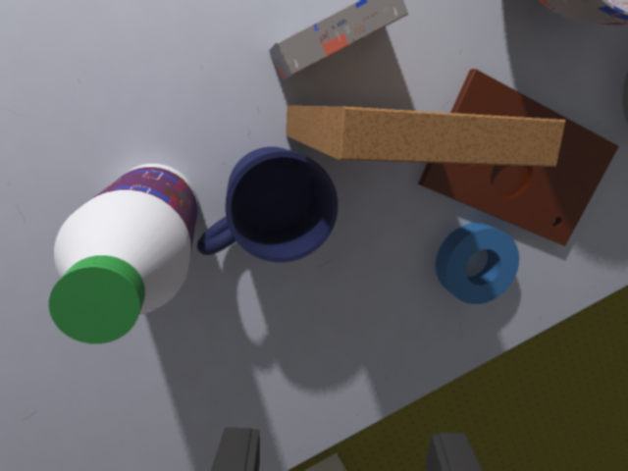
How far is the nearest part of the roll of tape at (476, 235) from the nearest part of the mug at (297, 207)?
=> about 11.7cm
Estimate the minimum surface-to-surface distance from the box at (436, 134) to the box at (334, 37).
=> about 1.8cm
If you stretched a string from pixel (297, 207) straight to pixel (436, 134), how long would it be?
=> about 16.2cm
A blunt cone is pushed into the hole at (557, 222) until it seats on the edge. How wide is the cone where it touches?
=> about 1.0cm
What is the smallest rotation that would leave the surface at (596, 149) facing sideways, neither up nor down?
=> about 90°
